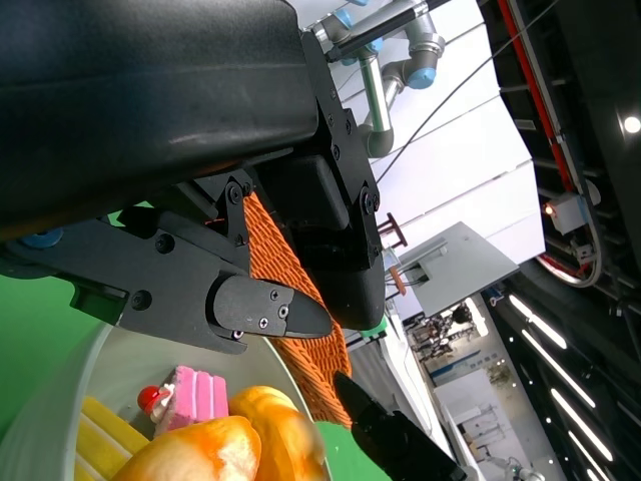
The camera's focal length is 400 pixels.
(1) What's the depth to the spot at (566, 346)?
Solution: approximately 5.45 metres
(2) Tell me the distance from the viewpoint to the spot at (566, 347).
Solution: approximately 5.46 metres
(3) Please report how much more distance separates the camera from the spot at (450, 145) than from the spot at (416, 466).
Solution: approximately 1.62 metres
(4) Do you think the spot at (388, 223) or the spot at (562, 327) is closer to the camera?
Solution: the spot at (388, 223)
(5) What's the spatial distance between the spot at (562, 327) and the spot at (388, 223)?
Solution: approximately 5.36 metres
